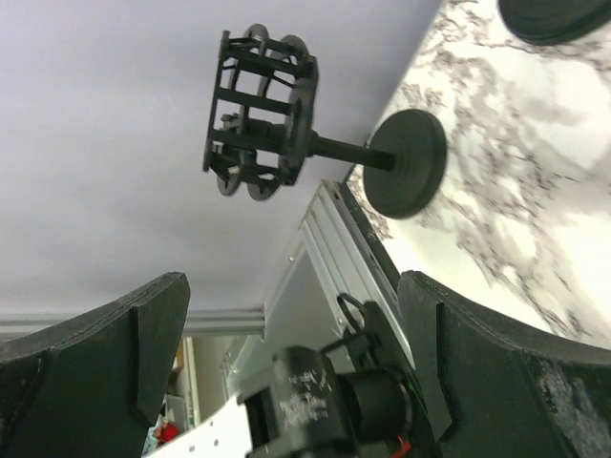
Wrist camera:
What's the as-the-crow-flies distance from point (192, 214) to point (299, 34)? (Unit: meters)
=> 0.259 m
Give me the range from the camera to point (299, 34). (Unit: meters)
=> 0.379 m
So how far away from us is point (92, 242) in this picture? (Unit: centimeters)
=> 48.5 cm
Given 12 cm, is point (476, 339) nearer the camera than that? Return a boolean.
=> True
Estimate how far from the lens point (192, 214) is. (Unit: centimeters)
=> 50.0 cm
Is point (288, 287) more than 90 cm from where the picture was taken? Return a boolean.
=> False
